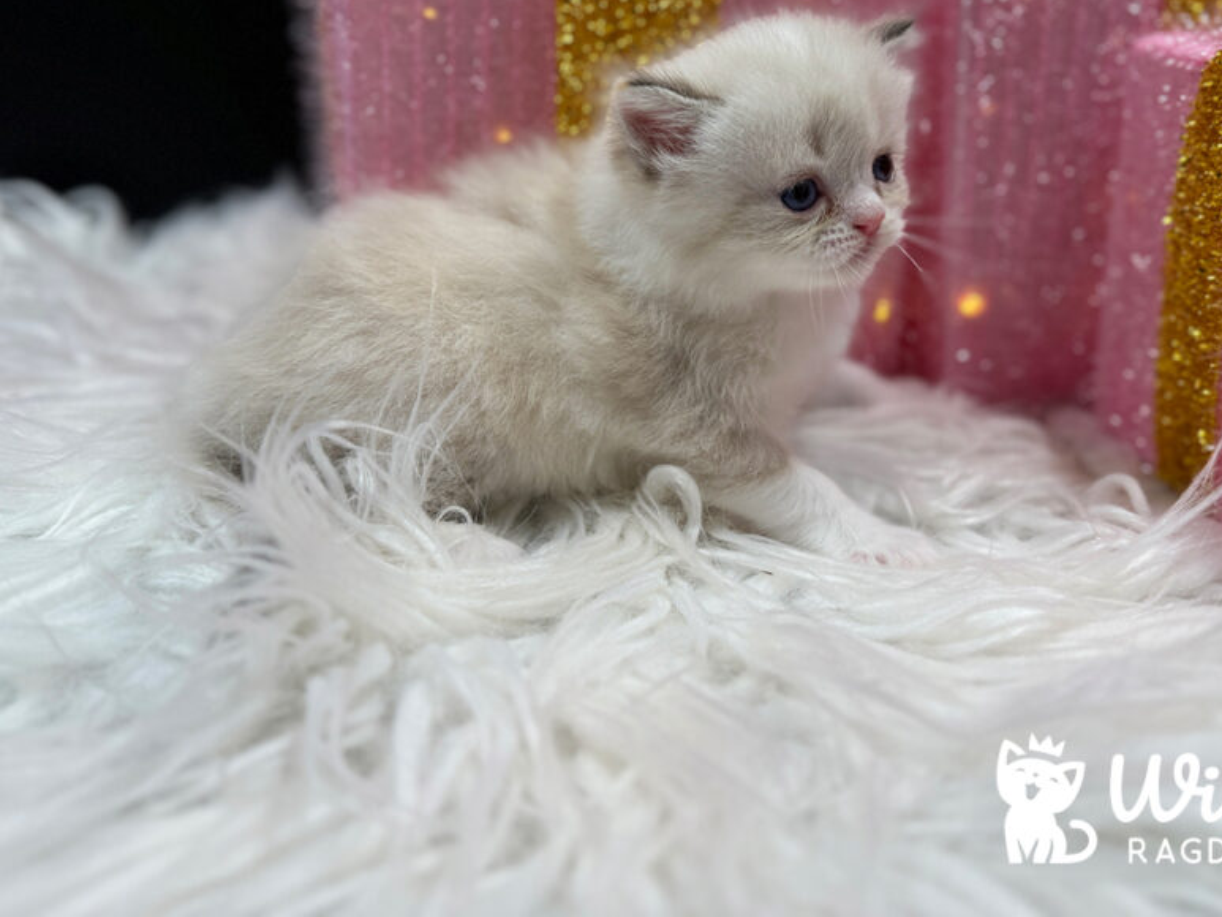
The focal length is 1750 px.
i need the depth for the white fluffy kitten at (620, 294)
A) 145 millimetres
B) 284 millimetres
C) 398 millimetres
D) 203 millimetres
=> C)
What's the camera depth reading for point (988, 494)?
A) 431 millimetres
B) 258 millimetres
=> A)
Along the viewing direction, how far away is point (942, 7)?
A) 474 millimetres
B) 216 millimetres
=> A)
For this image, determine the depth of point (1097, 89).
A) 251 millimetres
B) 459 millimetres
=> B)
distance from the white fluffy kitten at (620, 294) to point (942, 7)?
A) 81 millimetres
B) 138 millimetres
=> B)
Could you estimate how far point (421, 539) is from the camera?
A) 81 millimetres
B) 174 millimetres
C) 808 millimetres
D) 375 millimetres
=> D)
